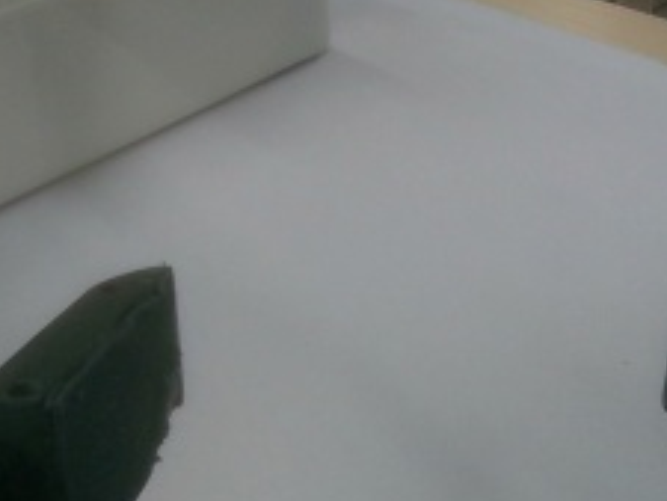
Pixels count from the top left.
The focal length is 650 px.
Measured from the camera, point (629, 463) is two hundred eight millimetres away.
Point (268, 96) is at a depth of four hundred four millimetres.
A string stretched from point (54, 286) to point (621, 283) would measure two hundred fifty-two millimetres.
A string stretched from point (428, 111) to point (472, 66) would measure fifty-seven millimetres.
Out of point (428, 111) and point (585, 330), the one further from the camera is point (428, 111).
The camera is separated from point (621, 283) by two hundred sixty-three millimetres.
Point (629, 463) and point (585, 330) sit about fifty-seven millimetres from each other.
